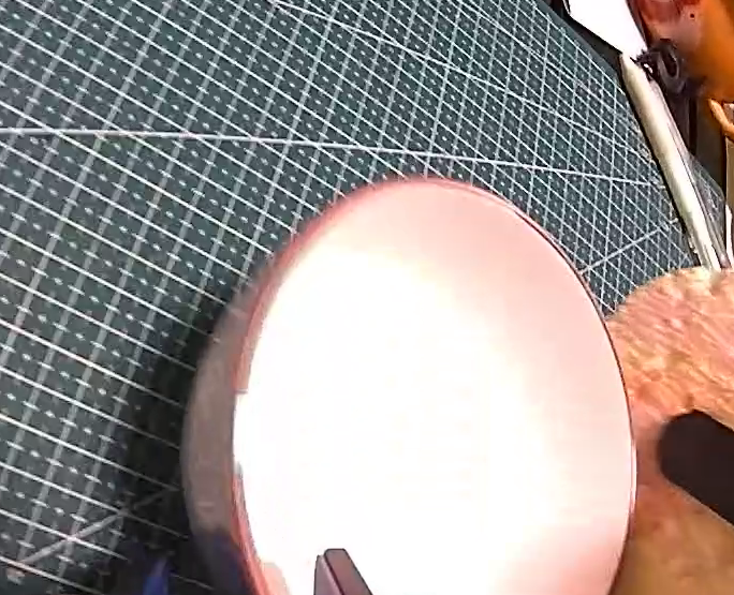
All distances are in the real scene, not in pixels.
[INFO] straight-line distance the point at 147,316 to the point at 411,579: 87 millimeters
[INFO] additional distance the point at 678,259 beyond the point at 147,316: 176 millimeters
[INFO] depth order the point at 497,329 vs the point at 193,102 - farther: The point at 193,102
